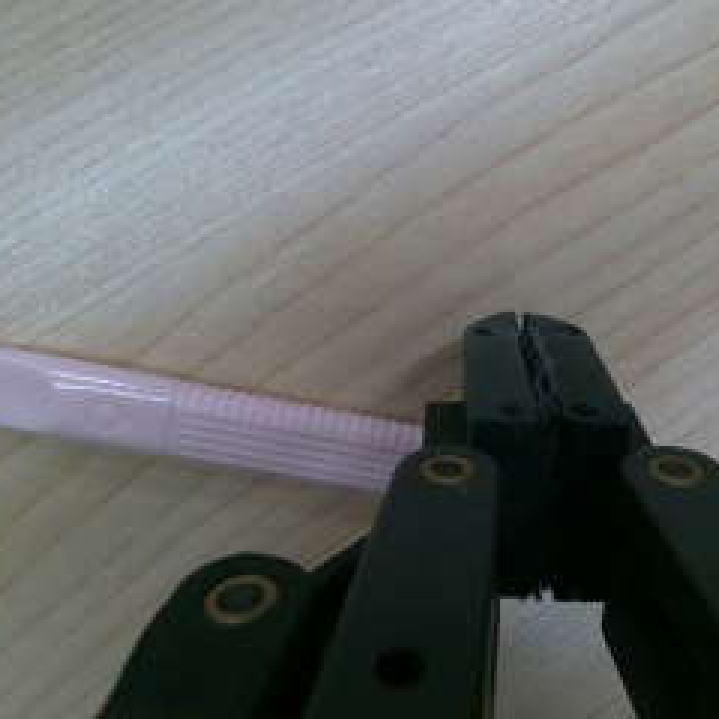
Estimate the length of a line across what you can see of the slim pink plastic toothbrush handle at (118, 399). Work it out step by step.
Real size ≈ 1.2 cm
Endpoints: (110, 443), (124, 370)
Size in the image = sqrt((124 - 110)^2 + (443 - 370)^2) = 74 px
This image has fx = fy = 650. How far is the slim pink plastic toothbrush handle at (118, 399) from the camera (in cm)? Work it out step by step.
Depth = focal length * real size / size in the image = 650 * 1.2 / 74 = 10.5 cm
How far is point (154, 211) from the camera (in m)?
0.100
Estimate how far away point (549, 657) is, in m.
0.123
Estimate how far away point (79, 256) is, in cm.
9.9
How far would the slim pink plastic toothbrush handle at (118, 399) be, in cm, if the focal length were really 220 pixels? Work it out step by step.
Depth = focal length * real size / size in the image = 220 * 1.2 / 74 = 3.6 cm
